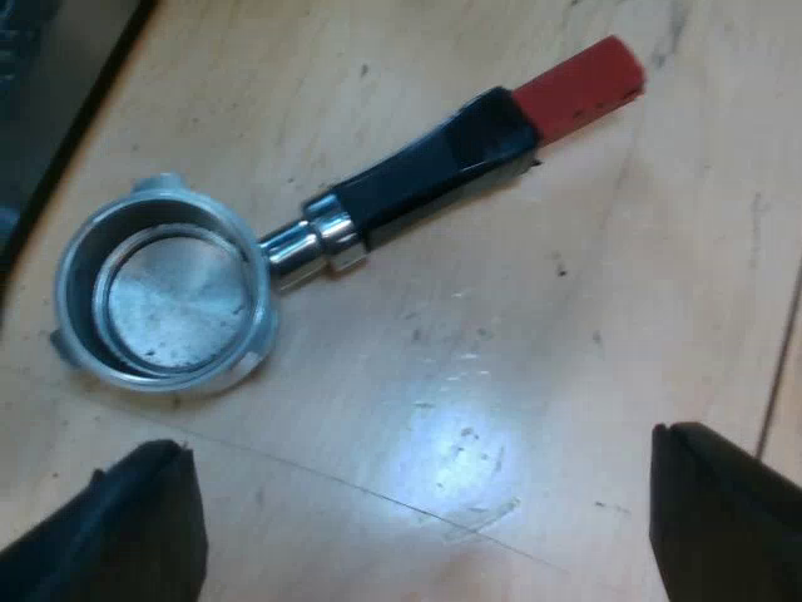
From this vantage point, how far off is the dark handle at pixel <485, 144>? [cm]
25 cm

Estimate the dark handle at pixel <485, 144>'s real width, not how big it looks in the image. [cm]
2 cm

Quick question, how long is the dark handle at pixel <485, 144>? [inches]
3 in

